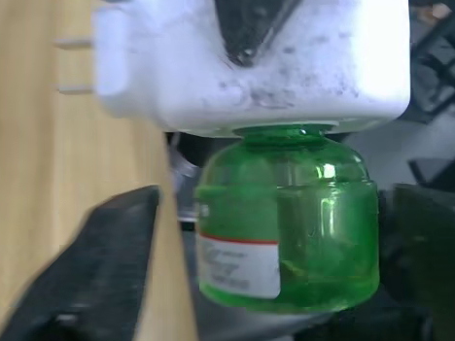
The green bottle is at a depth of 7.6 centimeters.
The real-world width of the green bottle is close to 3.9 centimeters.
